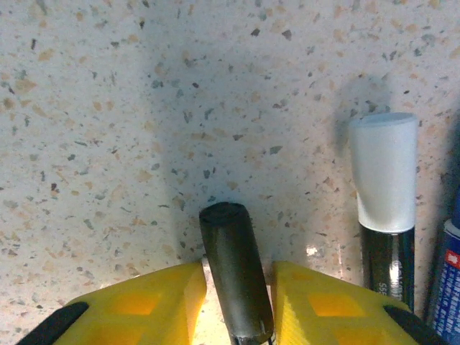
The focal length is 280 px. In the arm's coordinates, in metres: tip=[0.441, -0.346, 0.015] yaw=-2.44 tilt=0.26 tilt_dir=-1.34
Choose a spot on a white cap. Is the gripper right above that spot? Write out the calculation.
White cap: pixel (382, 138)
Going straight down, the gripper lands at: (233, 274)
Offset right in the image ~ 0.035 m
Offset up in the image ~ 0.046 m
Image right, in the arm's axes = (cos(yaw), sin(yaw)) = (cos(-2.44), sin(-2.44)) = (-0.764, -0.645)
Image up, in the arm's axes = (-sin(yaw), cos(yaw)) = (0.645, -0.764)
Move = offset right * image right + offset up * image up = 0.035 * (-0.764, -0.645) + 0.046 * (0.645, -0.764) = (0.003, -0.058) m
Goal = tip + move = (0.441, -0.346) + (0.003, -0.058) = (0.444, -0.404) m
Distance to move = sqrt(0.003**2 + (-0.058)**2) = 0.058 m
Lined up (within 0.02 m)? 0.058 >= 0.02, so no
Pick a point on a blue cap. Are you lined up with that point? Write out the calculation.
Blue cap: pixel (456, 218)
Going straight down, the gripper lands at: (233, 274)
Offset right in the image ~ 0.069 m
Offset up in the image ~ 0.021 m
Image right, in the arm's axes = (cos(yaw), sin(yaw)) = (cos(-2.44), sin(-2.44)) = (-0.764, -0.645)
Image up, in the arm's axes = (-sin(yaw), cos(yaw)) = (0.645, -0.764)
Move = offset right * image right + offset up * image up = 0.069 * (-0.764, -0.645) + 0.021 * (0.645, -0.764) = (-0.039, -0.061) m
Goal = tip + move = (0.441, -0.346) + (-0.039, -0.061) = (0.402, -0.407) m
Distance to move = sqrt((-0.039)**2 + (-0.061)**2) = 0.072 m
Lined up (within 0.02 m)? 0.072 >= 0.02, so no
